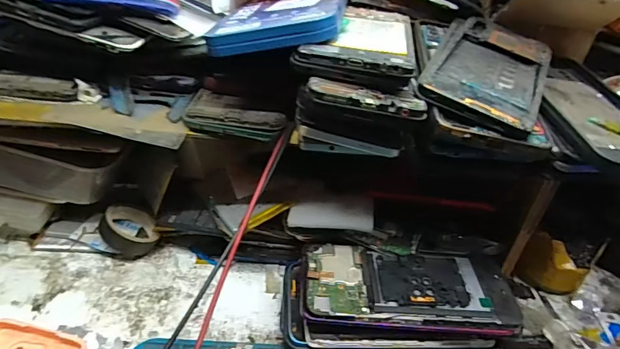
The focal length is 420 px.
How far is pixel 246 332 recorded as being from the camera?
0.333 meters

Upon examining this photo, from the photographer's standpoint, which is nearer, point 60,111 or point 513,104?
point 513,104

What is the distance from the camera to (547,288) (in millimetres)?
391

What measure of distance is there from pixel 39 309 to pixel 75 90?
0.177 meters

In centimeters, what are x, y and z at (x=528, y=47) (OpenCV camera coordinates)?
(17.5, -10.2, 33.6)

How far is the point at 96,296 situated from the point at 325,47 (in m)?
0.276

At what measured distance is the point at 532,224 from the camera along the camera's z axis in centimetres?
35.7

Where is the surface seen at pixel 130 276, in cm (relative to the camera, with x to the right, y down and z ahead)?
(-15.8, 9.0, 37.0)

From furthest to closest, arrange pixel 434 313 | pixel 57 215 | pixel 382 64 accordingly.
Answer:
pixel 57 215 → pixel 434 313 → pixel 382 64

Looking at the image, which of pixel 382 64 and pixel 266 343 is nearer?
pixel 382 64

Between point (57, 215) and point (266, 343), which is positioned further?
point (57, 215)

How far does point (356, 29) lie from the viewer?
303 millimetres

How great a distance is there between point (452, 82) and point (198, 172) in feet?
0.817

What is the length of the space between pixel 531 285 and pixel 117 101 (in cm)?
40.2

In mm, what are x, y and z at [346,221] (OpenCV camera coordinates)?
(31, 40, 352)

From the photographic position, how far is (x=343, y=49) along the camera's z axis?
0.261 m

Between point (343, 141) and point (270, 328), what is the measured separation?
0.548 ft

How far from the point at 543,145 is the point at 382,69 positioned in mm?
108

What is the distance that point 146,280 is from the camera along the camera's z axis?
0.366m

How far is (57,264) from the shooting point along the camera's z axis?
1.224 ft

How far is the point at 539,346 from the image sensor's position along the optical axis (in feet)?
1.113

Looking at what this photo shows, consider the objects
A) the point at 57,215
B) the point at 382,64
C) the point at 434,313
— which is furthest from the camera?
the point at 57,215

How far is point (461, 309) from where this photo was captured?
12.01 inches
